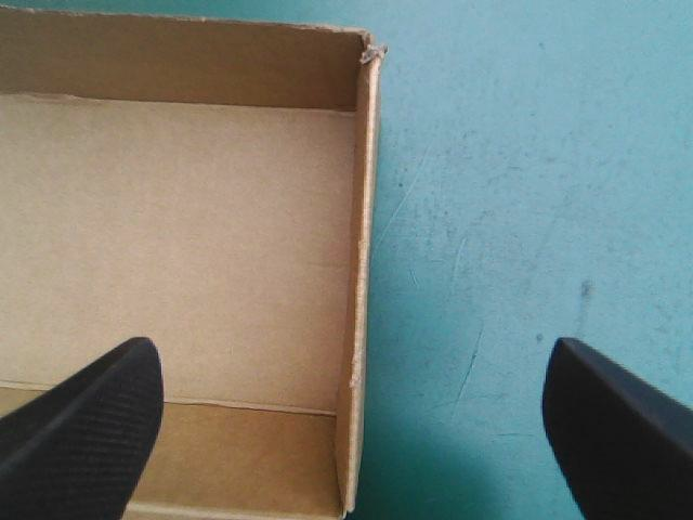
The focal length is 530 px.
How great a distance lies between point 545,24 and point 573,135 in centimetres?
6.9

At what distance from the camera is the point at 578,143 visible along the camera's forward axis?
0.309m

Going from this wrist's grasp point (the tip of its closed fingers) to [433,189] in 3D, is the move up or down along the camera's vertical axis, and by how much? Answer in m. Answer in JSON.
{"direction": "up", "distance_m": 0.059}

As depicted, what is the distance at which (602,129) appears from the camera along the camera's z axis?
30.9cm

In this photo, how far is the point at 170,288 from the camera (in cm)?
31.7

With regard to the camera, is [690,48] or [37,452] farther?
[690,48]

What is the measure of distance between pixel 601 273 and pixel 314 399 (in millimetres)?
176

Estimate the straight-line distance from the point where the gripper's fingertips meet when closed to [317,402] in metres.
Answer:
0.194

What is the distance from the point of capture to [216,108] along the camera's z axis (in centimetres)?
32.6

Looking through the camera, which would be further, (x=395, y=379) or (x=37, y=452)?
(x=395, y=379)

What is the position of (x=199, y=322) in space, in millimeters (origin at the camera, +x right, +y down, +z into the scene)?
(-85, 51, 313)

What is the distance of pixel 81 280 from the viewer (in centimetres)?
32.0

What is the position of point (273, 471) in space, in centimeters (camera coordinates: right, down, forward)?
(-3.2, 10.4, 23.6)

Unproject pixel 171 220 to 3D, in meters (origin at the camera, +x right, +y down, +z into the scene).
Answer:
(-0.104, -0.009, 0.321)

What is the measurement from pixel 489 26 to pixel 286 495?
0.275m

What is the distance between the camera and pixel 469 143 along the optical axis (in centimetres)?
31.4

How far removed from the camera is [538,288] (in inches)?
11.92

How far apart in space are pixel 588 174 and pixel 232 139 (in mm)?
209

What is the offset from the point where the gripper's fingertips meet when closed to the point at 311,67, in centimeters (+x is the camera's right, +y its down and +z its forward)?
(-1.8, -11.5, 14.4)

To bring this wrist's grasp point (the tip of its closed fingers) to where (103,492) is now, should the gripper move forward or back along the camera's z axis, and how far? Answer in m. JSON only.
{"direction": "back", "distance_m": 0.026}

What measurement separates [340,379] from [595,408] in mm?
214

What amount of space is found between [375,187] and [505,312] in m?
0.103

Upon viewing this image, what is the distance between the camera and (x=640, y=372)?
0.966 feet

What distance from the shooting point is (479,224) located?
30.9cm
